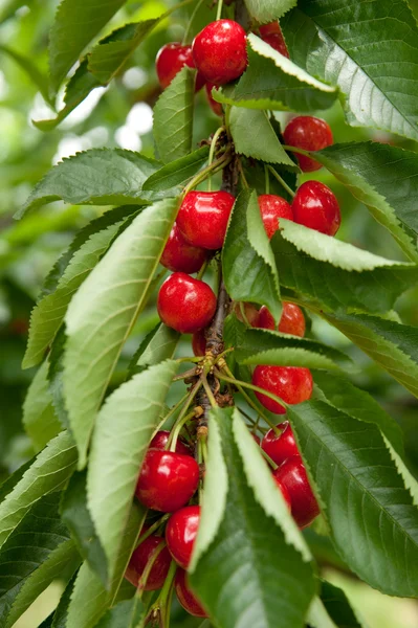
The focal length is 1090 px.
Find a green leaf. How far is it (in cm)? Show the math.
Location: (109, 315)
Endpoints: (80, 468), (159, 202)
Size in pixels = sqrt((159 - 80)^2 + (468 - 202)^2) = 277 px
Physical size ≈ 9.5 cm
Distance from the camera = focal length * physical size / size in pixels = 1090 * 9.5 / 277 = 37.4 cm
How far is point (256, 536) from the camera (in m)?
0.35
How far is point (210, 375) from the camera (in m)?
0.43
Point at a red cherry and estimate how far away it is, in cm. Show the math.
Location: (298, 490)
Endpoints: (287, 458), (309, 523)
Size in pixels = sqrt((309 - 287)^2 + (523 - 458)^2) = 69 px
Physical size ≈ 2.6 cm
Distance from the camera = focal length * physical size / size in pixels = 1090 * 2.6 / 69 = 41.1 cm
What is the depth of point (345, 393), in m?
0.42
